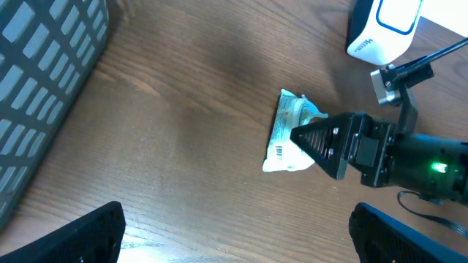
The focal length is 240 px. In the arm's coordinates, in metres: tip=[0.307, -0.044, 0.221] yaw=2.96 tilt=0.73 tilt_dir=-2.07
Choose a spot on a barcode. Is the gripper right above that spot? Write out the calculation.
Barcode: at (278, 147)
Spot straight below the gripper: (187, 195)
Gap right in the image ≈ 0.123 m
Gap up in the image ≈ 0.067 m
Image right, in the arm's axes = (cos(yaw), sin(yaw)) = (cos(2.96), sin(2.96)) = (-0.984, 0.181)
Image up, in the arm's axes = (-sin(yaw), cos(yaw)) = (-0.181, -0.984)
Move = gap right × image right + gap up × image up = 0.123 × (-0.984, 0.181) + 0.067 × (-0.181, -0.984) = (-0.133, -0.044) m
New position = tip + move = (0.307, -0.044) + (-0.133, -0.044) = (0.174, -0.088) m
Distance to move = √((-0.133)² + (-0.044)²) = 0.140 m
Lined up (within 0.02 m)? 0.140 ≥ 0.02, so no
